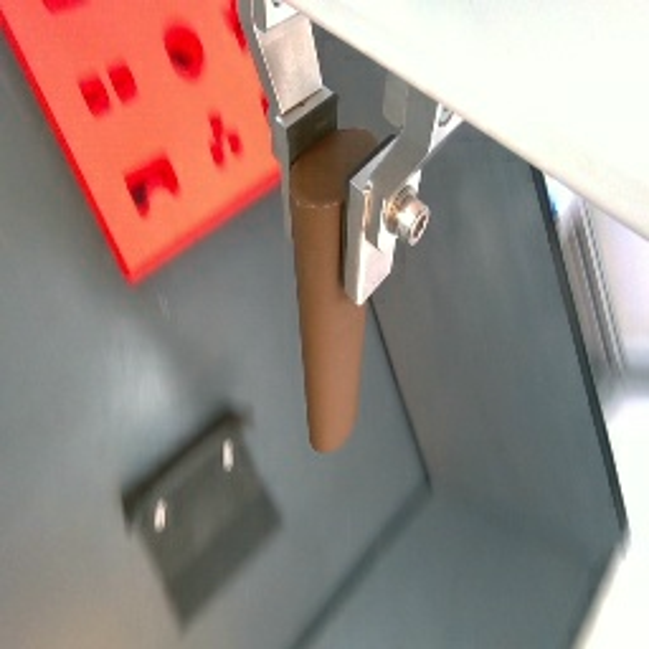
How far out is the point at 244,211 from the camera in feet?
1.440

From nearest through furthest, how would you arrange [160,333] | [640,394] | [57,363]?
1. [57,363]
2. [160,333]
3. [640,394]

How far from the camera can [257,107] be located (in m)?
0.397

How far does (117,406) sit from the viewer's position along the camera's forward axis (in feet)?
1.211

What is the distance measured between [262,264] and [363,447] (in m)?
0.216

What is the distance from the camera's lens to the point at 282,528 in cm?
44.6

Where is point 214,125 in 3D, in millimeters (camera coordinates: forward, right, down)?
(381, -100, -144)

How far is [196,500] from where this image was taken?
39.4cm

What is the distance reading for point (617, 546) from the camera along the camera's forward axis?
50.3 cm

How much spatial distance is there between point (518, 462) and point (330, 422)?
401 mm

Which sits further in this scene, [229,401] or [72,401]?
[229,401]

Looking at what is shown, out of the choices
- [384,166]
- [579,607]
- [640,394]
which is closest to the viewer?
[384,166]

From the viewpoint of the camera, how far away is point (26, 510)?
13.05 inches

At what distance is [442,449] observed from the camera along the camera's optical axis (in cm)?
53.4

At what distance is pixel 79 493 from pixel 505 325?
0.470 m

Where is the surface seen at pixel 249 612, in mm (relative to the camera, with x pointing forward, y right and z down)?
(423, -73, 233)

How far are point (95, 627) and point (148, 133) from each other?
0.335 meters

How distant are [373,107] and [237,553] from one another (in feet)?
1.290

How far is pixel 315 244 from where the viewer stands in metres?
0.134

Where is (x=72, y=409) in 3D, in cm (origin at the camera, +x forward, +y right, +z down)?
(35.1, -21.9, 5.7)

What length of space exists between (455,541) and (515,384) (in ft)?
0.565

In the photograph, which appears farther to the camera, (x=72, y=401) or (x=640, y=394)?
(x=640, y=394)

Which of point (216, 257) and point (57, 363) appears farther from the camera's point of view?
point (216, 257)
